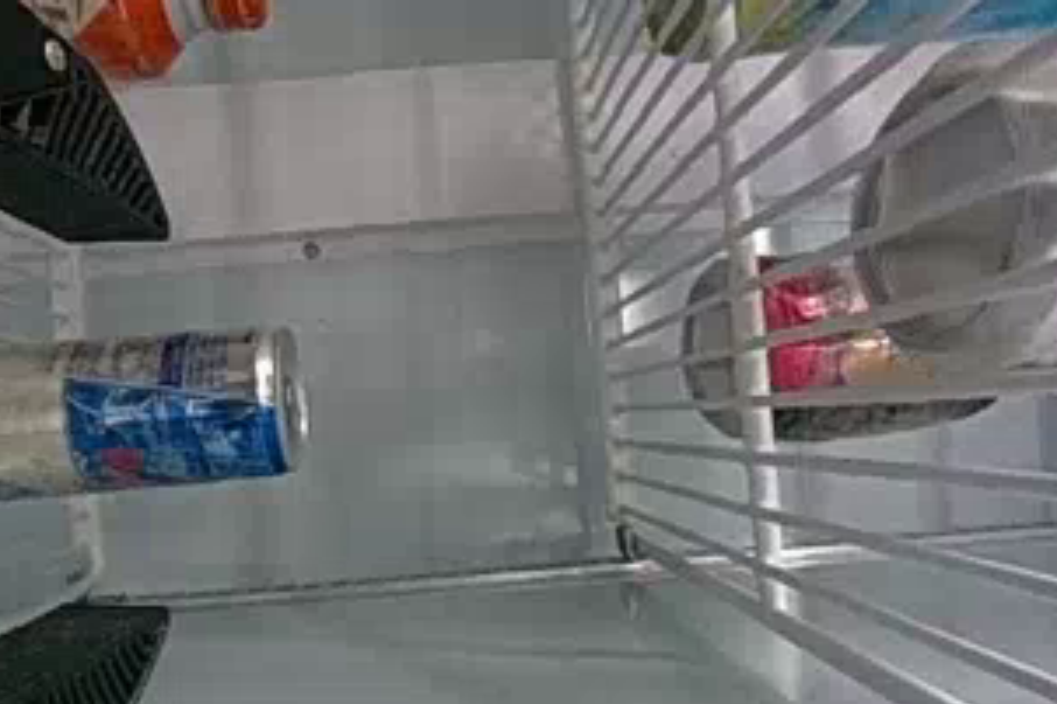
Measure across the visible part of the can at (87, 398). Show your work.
Real span ~ 5.0 cm
Endpoints: (83, 341), (96, 491)
Span in the image = sqrt((96 - 83)**2 + (491 - 341)**2) = 151 px
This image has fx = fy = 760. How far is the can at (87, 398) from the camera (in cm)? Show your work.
Depth = focal length * real span / span in the image = 760 * 5.0 / 151 = 25.2 cm
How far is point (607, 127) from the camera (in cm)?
36.0
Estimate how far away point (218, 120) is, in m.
0.41
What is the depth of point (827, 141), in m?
0.41
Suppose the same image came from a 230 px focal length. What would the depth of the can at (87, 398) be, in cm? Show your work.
Depth = focal length * real span / span in the image = 230 * 5.0 / 151 = 7.6 cm
